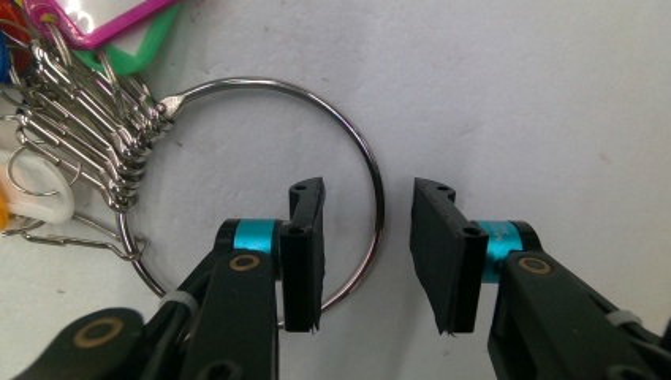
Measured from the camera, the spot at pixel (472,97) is 0.103 m away.
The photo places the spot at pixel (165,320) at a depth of 0.058 m.
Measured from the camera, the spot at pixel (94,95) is 0.095 m away.
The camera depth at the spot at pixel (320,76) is 0.104 m.
